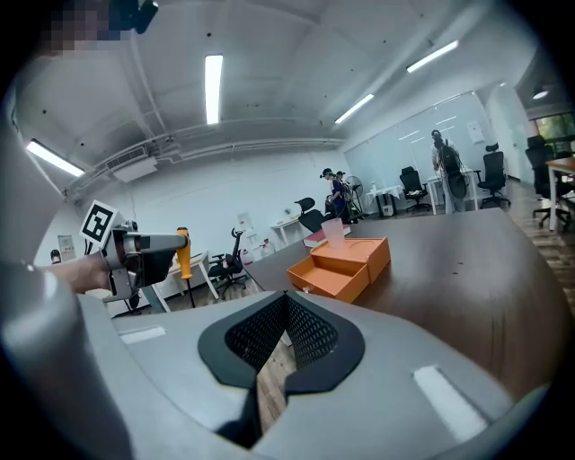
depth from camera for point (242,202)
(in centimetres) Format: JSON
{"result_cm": 304}
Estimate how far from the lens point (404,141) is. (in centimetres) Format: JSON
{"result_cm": 249}
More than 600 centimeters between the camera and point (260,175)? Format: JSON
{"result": false}
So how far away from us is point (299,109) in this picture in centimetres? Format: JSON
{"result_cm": 314}
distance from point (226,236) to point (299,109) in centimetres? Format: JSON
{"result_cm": 391}
